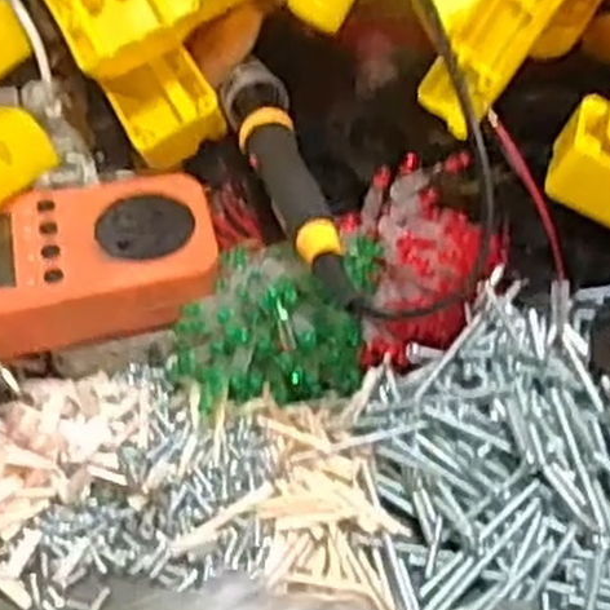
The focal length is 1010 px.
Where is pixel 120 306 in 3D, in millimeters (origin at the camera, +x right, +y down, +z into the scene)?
(-75, 1, 408)

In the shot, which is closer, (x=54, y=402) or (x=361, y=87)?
(x=54, y=402)

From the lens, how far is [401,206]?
0.433 metres

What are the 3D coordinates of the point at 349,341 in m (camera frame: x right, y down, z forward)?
(0.018, 0.015, 0.429)

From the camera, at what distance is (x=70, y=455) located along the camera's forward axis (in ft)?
1.322

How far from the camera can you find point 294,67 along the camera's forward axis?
0.493 m

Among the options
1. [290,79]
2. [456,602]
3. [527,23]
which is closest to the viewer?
[456,602]

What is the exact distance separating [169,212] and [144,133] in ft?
0.189

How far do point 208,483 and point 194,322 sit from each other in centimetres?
6.5

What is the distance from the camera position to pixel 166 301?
0.412 metres

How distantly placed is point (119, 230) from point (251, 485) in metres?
0.119

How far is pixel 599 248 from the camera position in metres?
0.435

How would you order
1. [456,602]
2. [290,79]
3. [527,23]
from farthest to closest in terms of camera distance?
[290,79]
[527,23]
[456,602]

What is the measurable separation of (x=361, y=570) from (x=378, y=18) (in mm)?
272

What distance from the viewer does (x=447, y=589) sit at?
0.387 meters

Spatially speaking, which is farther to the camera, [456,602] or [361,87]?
[361,87]

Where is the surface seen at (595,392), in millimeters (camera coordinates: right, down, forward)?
(114, 34, 412)

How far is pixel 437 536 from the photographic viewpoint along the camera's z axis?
1.298 feet

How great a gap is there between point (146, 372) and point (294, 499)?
0.281 feet

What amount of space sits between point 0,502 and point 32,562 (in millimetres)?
27

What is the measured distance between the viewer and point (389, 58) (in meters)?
0.512

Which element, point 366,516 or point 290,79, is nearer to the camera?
point 366,516

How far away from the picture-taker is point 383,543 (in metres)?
0.391
